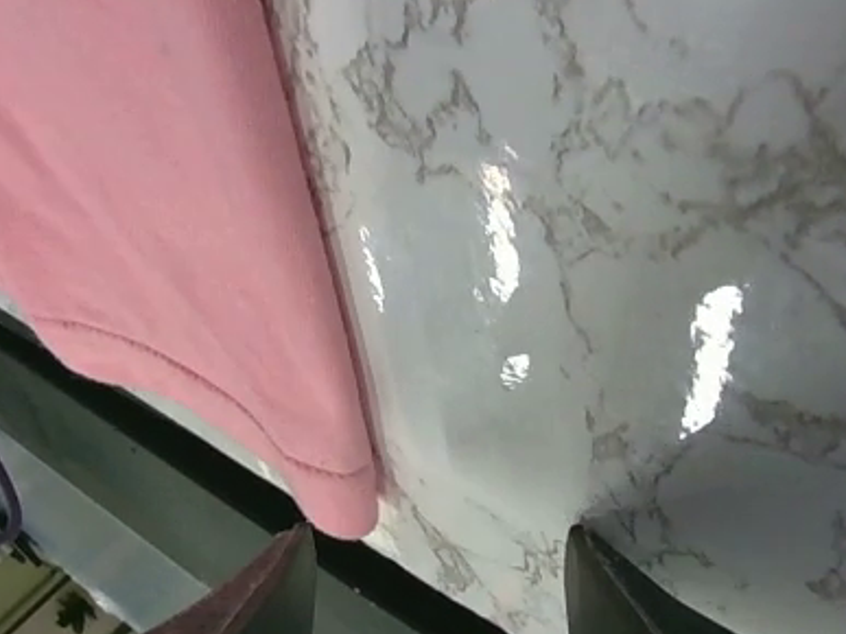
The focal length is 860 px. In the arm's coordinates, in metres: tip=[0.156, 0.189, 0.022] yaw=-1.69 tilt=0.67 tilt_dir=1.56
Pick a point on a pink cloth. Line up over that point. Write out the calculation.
Pink cloth: at (40, 86)
Where the gripper would land: (494, 485)
Offset right in the image ≈ -0.090 m
Offset up in the image ≈ 0.053 m
Image right, in the arm's axes = (cos(yaw), sin(yaw)) = (cos(-1.69), sin(-1.69)) = (-0.119, -0.993)
Image up, in the arm's axes = (-sin(yaw), cos(yaw)) = (0.993, -0.119)
Move = offset right × image right + offset up × image up = -0.090 × (-0.119, -0.993) + 0.053 × (0.993, -0.119) = (0.063, 0.083) m
Target = tip + move = (0.156, 0.189) + (0.063, 0.083) = (0.219, 0.272) m
Length of the move = √(0.063² + 0.083²) = 0.104 m
Lined up to begin with (within 0.02 m)? 0.104 ≥ 0.02, so no
